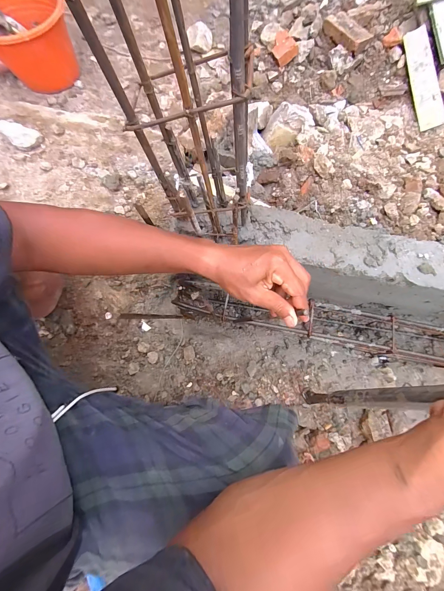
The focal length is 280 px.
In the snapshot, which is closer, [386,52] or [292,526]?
[292,526]

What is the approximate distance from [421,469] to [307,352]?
58.2 cm

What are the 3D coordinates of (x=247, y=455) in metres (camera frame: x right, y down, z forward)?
(0.030, 0.169, 0.325)

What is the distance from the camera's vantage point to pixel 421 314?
0.695 m

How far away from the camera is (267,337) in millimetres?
812

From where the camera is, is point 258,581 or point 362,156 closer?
point 258,581

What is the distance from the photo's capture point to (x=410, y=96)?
2.570 feet

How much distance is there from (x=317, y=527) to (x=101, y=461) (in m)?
0.257

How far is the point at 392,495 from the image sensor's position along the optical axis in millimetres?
223

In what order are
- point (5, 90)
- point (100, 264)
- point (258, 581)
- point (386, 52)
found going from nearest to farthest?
point (258, 581)
point (100, 264)
point (386, 52)
point (5, 90)

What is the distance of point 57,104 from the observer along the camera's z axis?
2.799 ft

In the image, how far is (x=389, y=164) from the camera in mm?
771

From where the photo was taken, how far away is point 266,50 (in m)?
0.869

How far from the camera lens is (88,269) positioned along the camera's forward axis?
0.364 meters

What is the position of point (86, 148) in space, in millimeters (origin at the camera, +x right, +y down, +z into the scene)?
(-381, -426, 774)

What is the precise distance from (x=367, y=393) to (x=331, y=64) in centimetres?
101.7

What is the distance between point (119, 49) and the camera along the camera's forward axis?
87.2cm

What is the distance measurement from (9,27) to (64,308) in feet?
2.674

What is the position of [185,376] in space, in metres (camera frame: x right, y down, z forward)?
(-0.086, 0.192, 0.734)

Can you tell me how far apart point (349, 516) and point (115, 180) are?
0.815 metres

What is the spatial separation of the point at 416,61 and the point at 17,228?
1.140 metres

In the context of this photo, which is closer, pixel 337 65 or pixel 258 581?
pixel 258 581

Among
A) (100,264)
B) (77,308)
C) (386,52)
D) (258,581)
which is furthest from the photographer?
(386,52)
